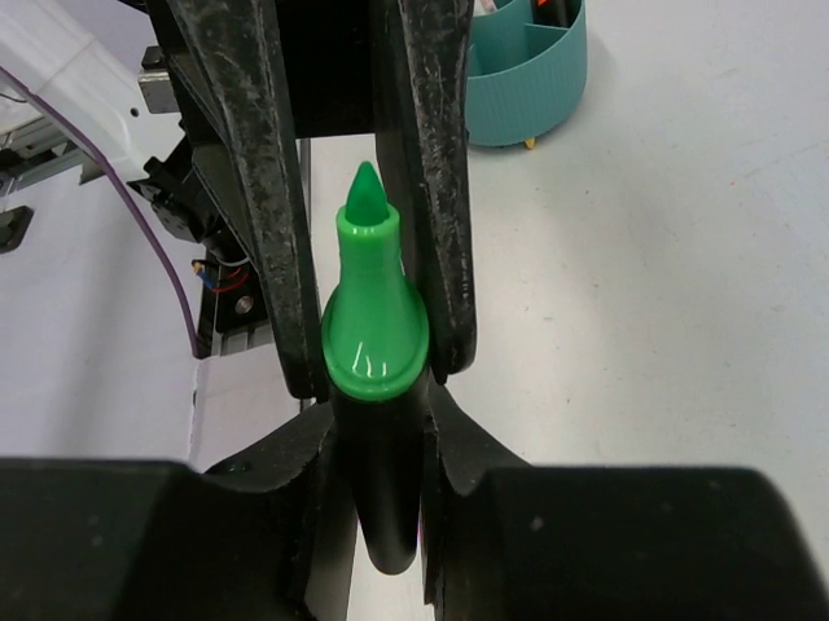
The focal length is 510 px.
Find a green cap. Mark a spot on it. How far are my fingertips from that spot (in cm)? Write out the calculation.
Where the fingertips would meet: at (393, 374), depth ≈ 14.9 cm
Green cap: at (376, 324), depth ≈ 7.3 cm
Ahead = object depth − fingertip depth = 7.3 − 14.9 = -7.6 cm
Right of the fingertips ≈ 0.1 cm
Down from the fingertips ≈ -1.6 cm
Total distance = √(ahead² + right² + down²) = √((-7.6)² + 0.1² + (-1.6)²) = 7.8 cm
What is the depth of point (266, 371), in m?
0.46
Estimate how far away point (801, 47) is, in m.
0.43
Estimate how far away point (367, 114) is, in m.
0.13
